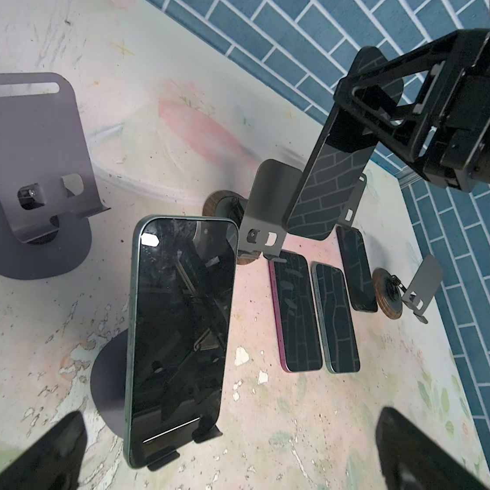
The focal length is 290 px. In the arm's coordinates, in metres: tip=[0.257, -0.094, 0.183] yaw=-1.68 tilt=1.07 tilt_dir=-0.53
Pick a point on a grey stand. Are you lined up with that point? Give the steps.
Grey stand: pixel (107, 383)
Spot straight below the gripper: (82, 418)
Offset right in the picture ≈ 0.014 m
Offset up in the picture ≈ 0.024 m
Picture right, in the arm's axes = (cos(yaw), sin(yaw)) = (cos(-1.68), sin(-1.68)) = (-0.109, -0.994)
Picture up, in the arm's axes = (-sin(yaw), cos(yaw)) = (0.994, -0.109)
Move = offset right × picture right + offset up × picture up = 0.014 × (-0.109, -0.994) + 0.024 × (0.994, -0.109) = (0.022, -0.017) m
Target = tip + move = (0.257, -0.094) + (0.022, -0.017) = (0.279, -0.111) m
Distance to move = √(0.022² + (-0.017)²) = 0.028 m
Lined up (within 0.02 m)? 0.028 ≥ 0.02, so no
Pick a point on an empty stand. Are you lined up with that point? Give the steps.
Empty stand: pixel (25, 146)
Spot straight below the gripper: (82, 418)
Offset right in the picture ≈ -0.081 m
Offset up in the picture ≈ 0.135 m
Picture right, in the arm's axes = (cos(yaw), sin(yaw)) = (cos(-1.68), sin(-1.68)) = (-0.109, -0.994)
Picture up, in the arm's axes = (-sin(yaw), cos(yaw)) = (0.994, -0.109)
Move = offset right × picture right + offset up × picture up = -0.081 × (-0.109, -0.994) + 0.135 × (0.994, -0.109) = (0.143, 0.066) m
Target = tip + move = (0.257, -0.094) + (0.143, 0.066) = (0.400, -0.028) m
Distance to move = √(0.143² + 0.066²) = 0.157 m
Lined up (within 0.02 m)? 0.157 ≥ 0.02, so no
